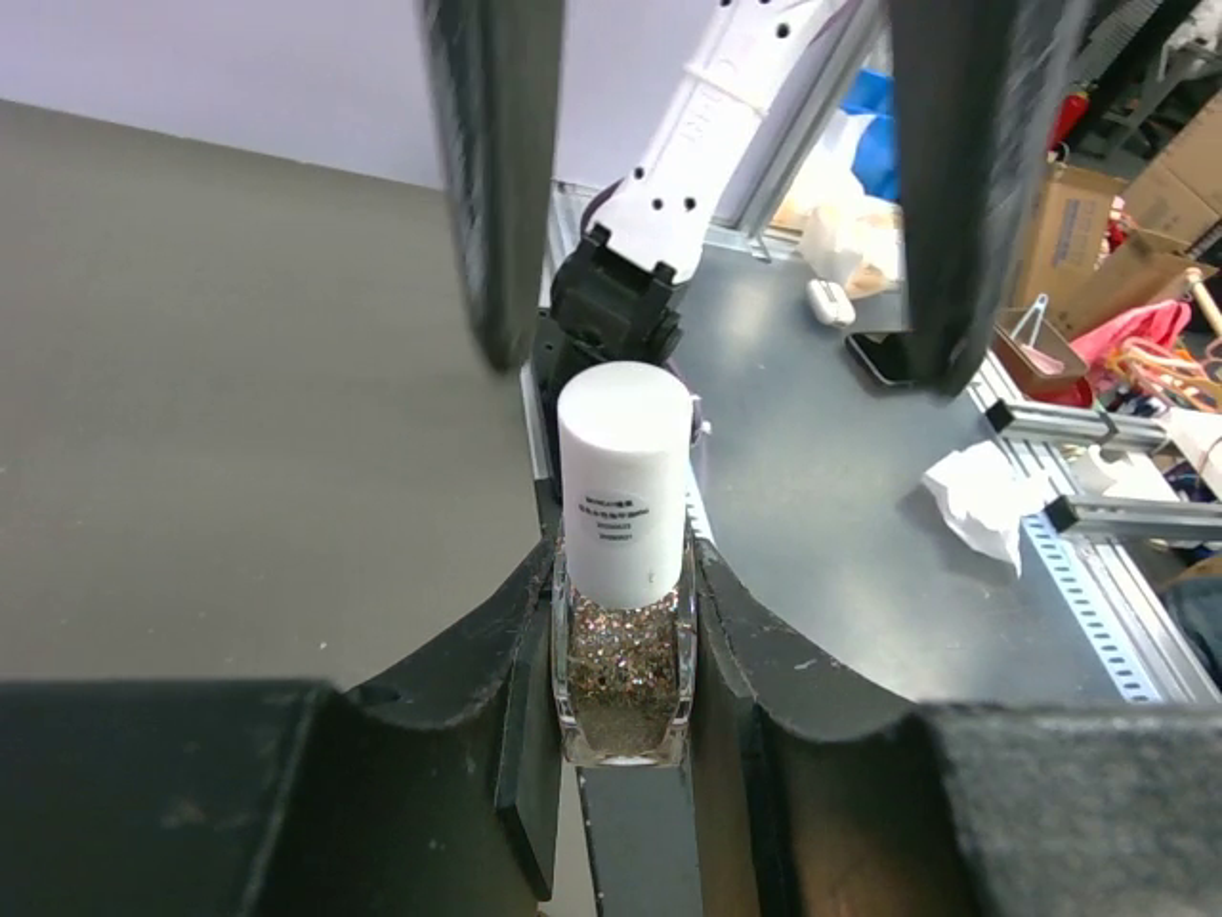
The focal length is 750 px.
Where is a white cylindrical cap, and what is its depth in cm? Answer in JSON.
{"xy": [625, 411], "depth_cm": 8.3}
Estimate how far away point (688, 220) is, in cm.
44.3
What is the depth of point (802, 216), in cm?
86.9
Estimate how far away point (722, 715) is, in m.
0.081
